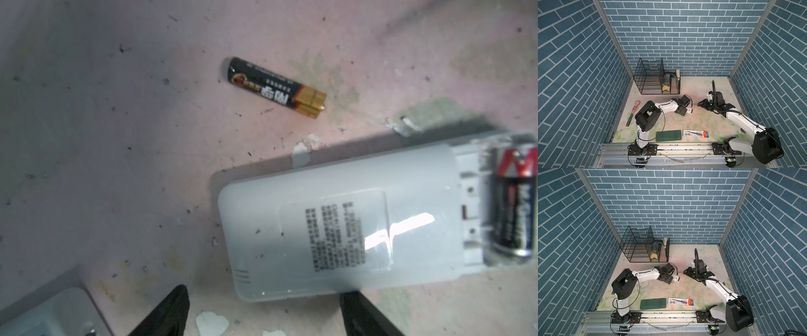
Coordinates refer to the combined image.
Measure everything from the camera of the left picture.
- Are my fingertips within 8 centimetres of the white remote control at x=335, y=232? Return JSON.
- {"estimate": true}
